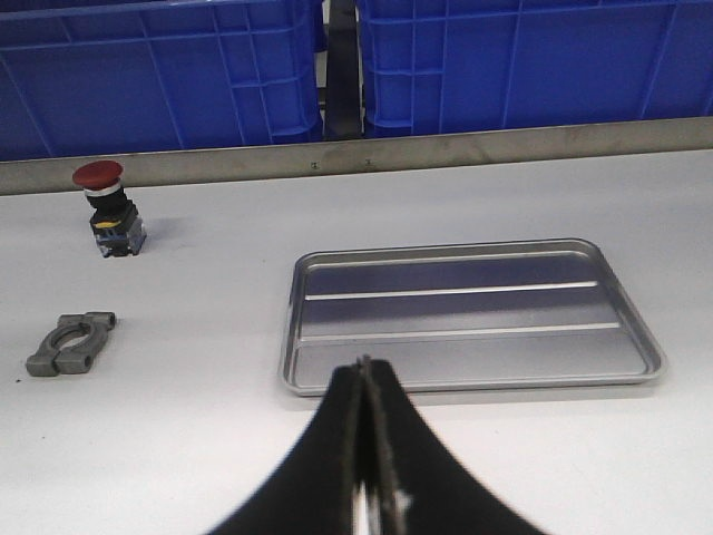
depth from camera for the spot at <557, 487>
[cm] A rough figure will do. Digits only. 27
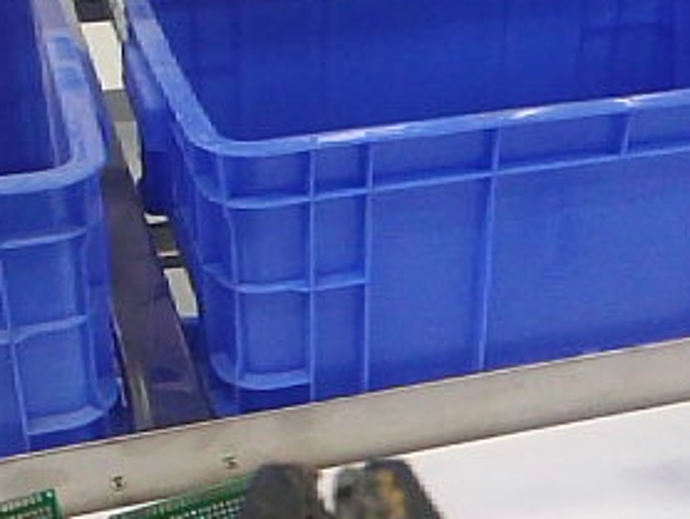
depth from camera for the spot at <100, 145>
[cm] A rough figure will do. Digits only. 54
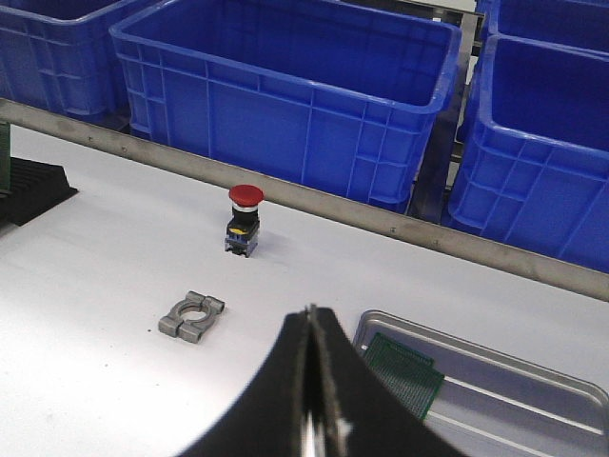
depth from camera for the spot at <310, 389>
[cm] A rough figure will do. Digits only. 9
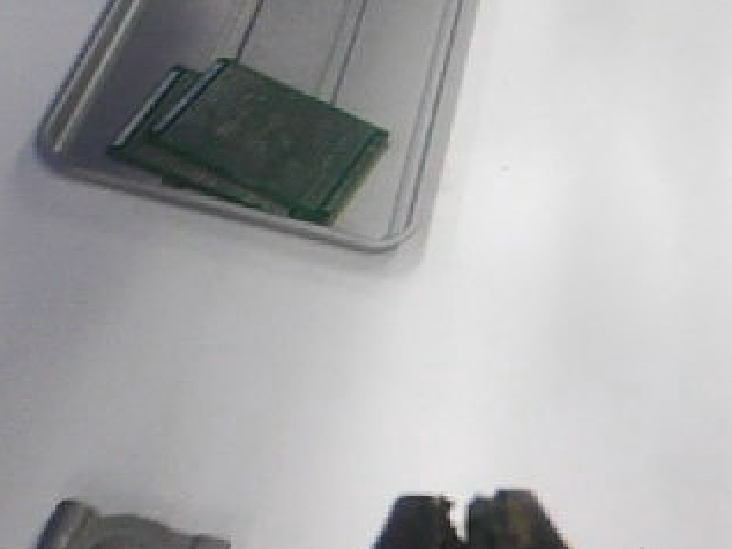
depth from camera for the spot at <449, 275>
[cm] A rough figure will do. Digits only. 44
